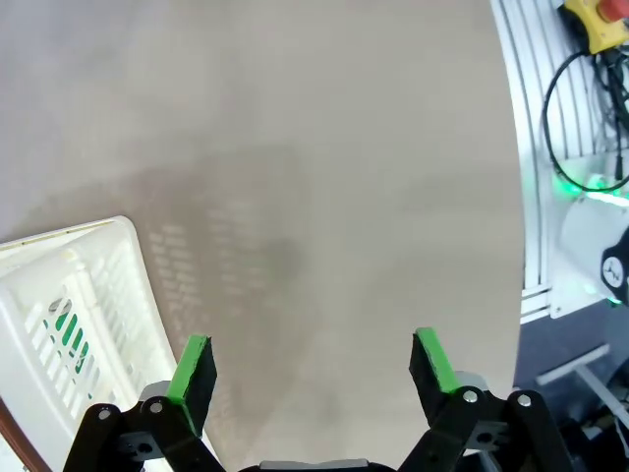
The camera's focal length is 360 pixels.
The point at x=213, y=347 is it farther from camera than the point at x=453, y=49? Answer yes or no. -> Yes
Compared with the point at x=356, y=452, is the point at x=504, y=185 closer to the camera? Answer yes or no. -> Yes
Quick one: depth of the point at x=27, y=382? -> About 15 cm
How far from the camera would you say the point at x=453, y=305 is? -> About 31 cm
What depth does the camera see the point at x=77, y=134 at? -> About 26 cm
